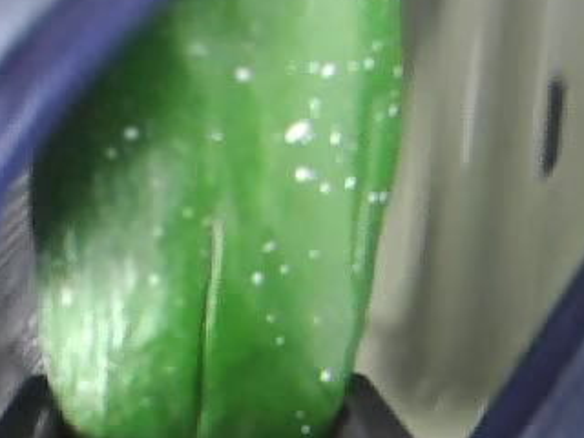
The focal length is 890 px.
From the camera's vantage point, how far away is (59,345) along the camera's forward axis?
9.8 cm

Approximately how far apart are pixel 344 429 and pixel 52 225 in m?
0.039

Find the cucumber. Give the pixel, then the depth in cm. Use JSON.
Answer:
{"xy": [223, 241], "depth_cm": 8.9}

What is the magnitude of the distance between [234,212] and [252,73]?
0.045ft

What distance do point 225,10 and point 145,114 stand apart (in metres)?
0.013

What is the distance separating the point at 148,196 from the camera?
0.290ft

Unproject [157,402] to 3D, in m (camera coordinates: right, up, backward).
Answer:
(-0.014, -0.019, -0.092)

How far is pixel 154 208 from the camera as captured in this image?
89 millimetres

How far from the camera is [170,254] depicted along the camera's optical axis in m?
0.089

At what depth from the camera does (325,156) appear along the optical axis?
0.091 metres

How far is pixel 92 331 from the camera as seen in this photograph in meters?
0.094

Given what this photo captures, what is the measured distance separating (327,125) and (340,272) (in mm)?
16

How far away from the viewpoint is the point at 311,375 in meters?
0.097

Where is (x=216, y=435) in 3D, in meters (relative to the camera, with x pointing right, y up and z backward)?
(-0.008, -0.023, -0.094)

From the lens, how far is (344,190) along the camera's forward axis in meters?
0.093
